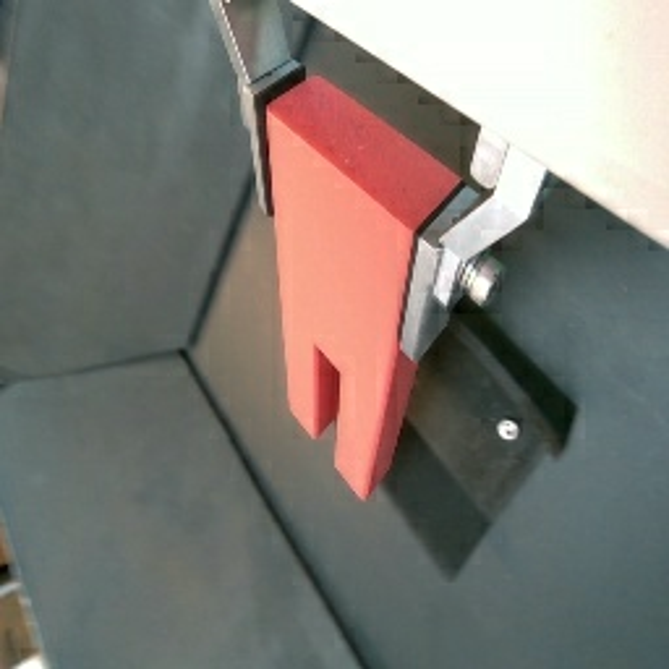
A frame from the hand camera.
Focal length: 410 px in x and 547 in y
Operator: What's the z-distance of the spot at pixel (220, 192) from the camera? Roughly is fine. Tell me briefly.
Robot: Estimated at 15 inches.
Operator: what is distance of the spot at pixel (231, 555) to the camera
Roughly is fine. Tell me briefly.
Robot: About 14 inches from the camera.
Operator: I'm wondering how far the spot at pixel (220, 192) is from the spot at pixel (79, 523). Roughly is fine. Tell me briefly.
Robot: I'd say 11 inches.
Operator: Report the depth value at the spot at pixel (448, 610). Roughly is fine. Tell me briefly.
Robot: It's about 12 inches away.
Operator: What's farther from the viewpoint: the spot at pixel (82, 30) or the spot at pixel (437, 500)? Tell me briefly.
Robot: The more distant is the spot at pixel (82, 30).
Operator: Give me the depth of the spot at pixel (79, 523). Roughly is fine. Tell me briefly.
Robot: Around 15 inches.
Operator: Let me know the depth of the spot at pixel (246, 218). Roughly is fine. Tell me briefly.
Robot: It's 15 inches away.
